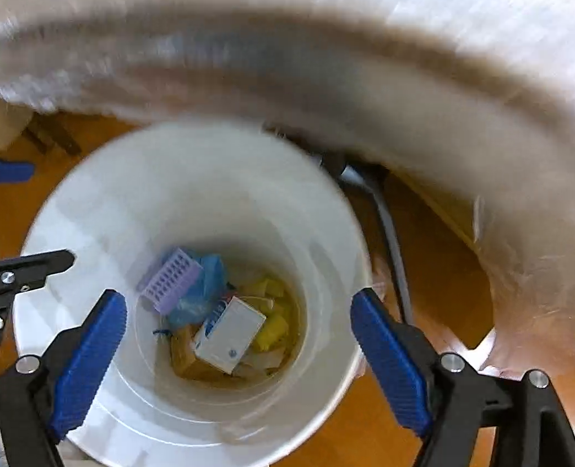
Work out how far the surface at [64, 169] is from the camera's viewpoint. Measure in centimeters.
I'd say 110.7 centimeters.

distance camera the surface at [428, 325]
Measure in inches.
The depth is 34.7 inches.

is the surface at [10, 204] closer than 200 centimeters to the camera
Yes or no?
yes

